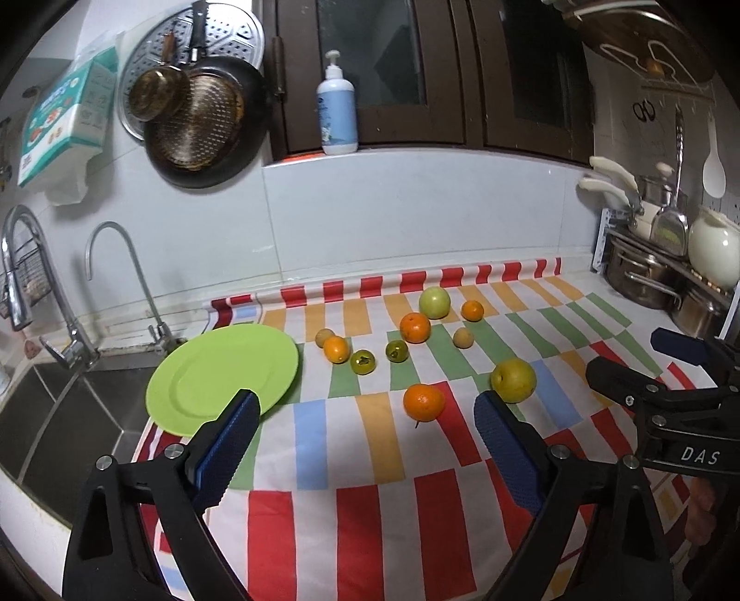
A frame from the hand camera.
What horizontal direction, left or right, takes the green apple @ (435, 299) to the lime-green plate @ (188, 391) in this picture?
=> left
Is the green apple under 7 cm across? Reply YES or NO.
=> YES
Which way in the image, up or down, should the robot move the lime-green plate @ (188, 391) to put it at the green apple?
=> up
